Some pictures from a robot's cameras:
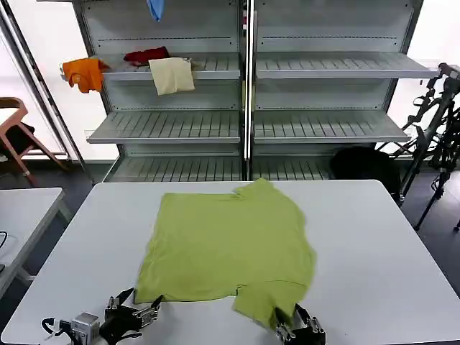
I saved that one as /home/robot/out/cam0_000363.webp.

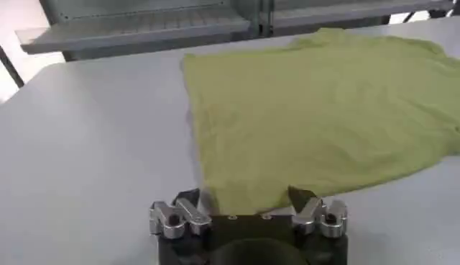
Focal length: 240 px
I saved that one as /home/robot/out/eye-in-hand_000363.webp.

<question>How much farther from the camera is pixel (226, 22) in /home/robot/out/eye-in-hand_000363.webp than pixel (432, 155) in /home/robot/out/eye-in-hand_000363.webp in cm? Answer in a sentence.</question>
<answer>Compared with pixel (432, 155) in /home/robot/out/eye-in-hand_000363.webp, pixel (226, 22) in /home/robot/out/eye-in-hand_000363.webp is farther from the lens by 76.8 cm.</answer>
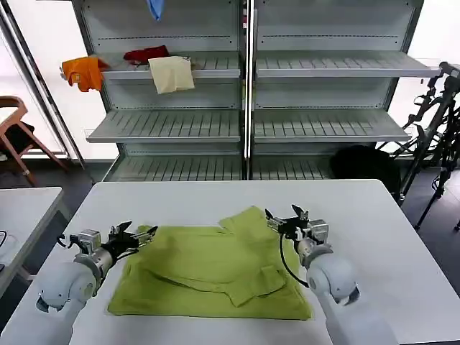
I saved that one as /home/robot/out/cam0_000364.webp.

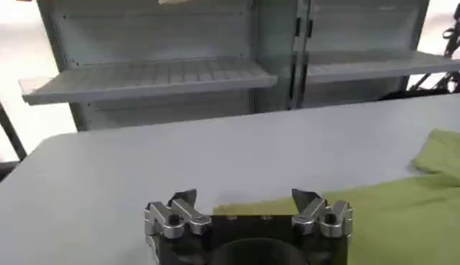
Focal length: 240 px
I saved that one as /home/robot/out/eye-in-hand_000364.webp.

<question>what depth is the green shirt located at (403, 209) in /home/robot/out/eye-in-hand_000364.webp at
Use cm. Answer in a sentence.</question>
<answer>The camera's distance to the green shirt located at (403, 209) in /home/robot/out/eye-in-hand_000364.webp comes out to 24.9 cm.</answer>
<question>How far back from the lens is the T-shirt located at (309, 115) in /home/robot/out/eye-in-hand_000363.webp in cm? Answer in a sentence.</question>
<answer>The camera's distance to the T-shirt located at (309, 115) in /home/robot/out/eye-in-hand_000363.webp comes out to 32.3 cm.</answer>
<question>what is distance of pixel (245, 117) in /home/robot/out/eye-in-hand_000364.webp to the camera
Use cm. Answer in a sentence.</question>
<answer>The distance between the lens and pixel (245, 117) in /home/robot/out/eye-in-hand_000364.webp is 45.7 cm.</answer>
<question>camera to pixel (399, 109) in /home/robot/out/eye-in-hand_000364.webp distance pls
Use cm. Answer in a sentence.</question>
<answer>Pixel (399, 109) in /home/robot/out/eye-in-hand_000364.webp lies at roughly 48.5 cm from the camera.</answer>
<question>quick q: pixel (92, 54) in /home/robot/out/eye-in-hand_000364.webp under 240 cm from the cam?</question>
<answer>Yep.</answer>
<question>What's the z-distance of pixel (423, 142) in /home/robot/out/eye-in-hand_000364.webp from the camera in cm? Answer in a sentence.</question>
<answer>The depth of pixel (423, 142) in /home/robot/out/eye-in-hand_000364.webp is 37.0 cm.</answer>
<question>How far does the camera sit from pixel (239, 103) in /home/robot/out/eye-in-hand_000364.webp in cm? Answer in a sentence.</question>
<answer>The camera sees pixel (239, 103) in /home/robot/out/eye-in-hand_000364.webp at a depth of 131.5 cm.</answer>
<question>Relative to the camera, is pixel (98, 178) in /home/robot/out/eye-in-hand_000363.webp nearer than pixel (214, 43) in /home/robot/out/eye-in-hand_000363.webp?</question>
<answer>Yep.</answer>
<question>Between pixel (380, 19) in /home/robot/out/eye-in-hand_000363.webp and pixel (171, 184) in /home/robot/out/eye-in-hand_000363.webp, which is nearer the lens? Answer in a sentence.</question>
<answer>The nearer to the camera, of pixel (171, 184) in /home/robot/out/eye-in-hand_000363.webp and pixel (380, 19) in /home/robot/out/eye-in-hand_000363.webp, is pixel (171, 184) in /home/robot/out/eye-in-hand_000363.webp.</answer>
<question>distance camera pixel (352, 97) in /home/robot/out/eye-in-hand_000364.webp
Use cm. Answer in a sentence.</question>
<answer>Measured from the camera, pixel (352, 97) in /home/robot/out/eye-in-hand_000364.webp is 146.3 cm away.</answer>
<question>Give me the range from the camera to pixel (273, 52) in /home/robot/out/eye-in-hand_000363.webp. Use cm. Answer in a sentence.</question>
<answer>Seen from the camera, pixel (273, 52) in /home/robot/out/eye-in-hand_000363.webp lies at a depth of 51.2 cm.</answer>
